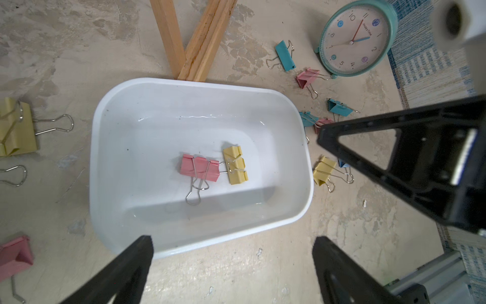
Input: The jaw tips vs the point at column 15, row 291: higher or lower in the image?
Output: higher
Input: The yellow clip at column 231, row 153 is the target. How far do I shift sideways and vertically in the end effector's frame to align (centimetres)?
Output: left 0.5cm, down 2.9cm
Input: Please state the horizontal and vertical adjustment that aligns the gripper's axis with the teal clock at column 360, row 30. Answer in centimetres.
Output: right 23.2cm, up 12.8cm
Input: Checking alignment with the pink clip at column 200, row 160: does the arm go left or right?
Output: left
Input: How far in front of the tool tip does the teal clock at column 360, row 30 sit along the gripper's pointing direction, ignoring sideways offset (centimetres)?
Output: approximately 30.9cm
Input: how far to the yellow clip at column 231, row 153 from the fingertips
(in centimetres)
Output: approximately 15.4cm
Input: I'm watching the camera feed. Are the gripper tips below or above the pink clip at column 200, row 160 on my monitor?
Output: below
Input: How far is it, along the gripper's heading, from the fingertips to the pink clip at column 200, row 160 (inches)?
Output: approximately 5.3in
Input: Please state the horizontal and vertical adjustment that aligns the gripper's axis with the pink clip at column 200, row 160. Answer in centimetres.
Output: left 4.7cm, down 3.0cm
